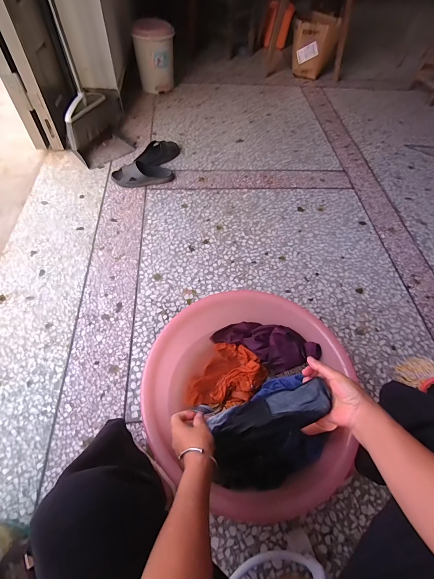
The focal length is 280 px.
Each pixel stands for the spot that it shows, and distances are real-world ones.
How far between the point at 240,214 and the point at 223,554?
1109mm

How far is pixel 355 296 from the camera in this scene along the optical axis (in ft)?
3.418

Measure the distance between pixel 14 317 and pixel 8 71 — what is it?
1.041 m

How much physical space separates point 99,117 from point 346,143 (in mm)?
1375

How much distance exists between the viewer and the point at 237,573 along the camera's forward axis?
2.012 ft

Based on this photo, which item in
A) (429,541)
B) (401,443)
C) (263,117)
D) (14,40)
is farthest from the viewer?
(263,117)

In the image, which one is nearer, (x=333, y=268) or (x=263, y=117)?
(x=333, y=268)

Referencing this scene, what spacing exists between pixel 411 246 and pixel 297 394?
1040 millimetres

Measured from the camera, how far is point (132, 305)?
3.140ft

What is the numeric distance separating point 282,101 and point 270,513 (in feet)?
7.363

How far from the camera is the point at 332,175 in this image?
1.450 metres

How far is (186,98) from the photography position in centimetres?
190.0

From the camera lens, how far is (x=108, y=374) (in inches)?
32.45

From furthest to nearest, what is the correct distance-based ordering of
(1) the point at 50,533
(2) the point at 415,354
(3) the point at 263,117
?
(3) the point at 263,117 → (2) the point at 415,354 → (1) the point at 50,533

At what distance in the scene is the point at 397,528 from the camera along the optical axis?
381 millimetres

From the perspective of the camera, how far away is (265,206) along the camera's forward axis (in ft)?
4.221

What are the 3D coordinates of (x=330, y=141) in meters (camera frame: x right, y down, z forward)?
(0.668, -0.866, 1.666)

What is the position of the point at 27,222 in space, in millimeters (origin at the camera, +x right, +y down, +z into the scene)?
(-768, -271, 1149)

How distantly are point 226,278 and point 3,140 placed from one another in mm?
1447

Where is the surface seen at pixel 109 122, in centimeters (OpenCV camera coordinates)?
(-57.1, -89.0, 150.8)

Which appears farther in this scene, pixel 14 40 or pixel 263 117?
pixel 263 117

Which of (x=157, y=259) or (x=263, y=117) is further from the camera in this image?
(x=263, y=117)

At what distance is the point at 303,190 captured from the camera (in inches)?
54.39
